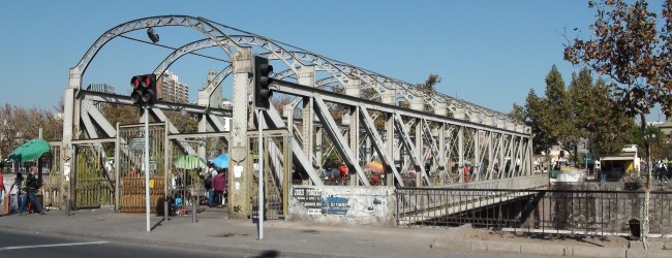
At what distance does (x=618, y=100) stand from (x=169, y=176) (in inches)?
542

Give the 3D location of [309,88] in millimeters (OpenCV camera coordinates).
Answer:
(-792, -1228, 20547)

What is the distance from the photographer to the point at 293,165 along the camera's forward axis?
21.6 metres

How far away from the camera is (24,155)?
2395 centimetres

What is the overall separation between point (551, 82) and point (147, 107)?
2027 inches

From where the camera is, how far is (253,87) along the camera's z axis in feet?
48.2

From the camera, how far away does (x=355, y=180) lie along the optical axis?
22.7 meters

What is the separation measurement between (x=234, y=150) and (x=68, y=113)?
8.05m

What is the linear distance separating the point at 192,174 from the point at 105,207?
3.45m

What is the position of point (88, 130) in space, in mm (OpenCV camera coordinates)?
(-8824, 55, 24359)

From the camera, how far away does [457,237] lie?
13531 mm

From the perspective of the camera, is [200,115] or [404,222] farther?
[200,115]

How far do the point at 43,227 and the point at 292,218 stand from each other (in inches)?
255

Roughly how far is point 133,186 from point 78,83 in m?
4.70

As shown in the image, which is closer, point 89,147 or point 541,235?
point 541,235

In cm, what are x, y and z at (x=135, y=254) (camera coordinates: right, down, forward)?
(-385, 242, 1316)

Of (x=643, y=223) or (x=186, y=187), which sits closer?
(x=643, y=223)

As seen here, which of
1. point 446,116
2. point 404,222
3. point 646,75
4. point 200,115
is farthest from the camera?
point 446,116

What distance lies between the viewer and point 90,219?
66.0 feet

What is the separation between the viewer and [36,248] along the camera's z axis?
13812 mm

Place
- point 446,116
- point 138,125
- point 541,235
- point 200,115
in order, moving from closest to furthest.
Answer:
point 541,235, point 138,125, point 200,115, point 446,116

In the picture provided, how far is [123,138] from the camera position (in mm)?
22875

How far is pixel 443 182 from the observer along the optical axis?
32.2 metres
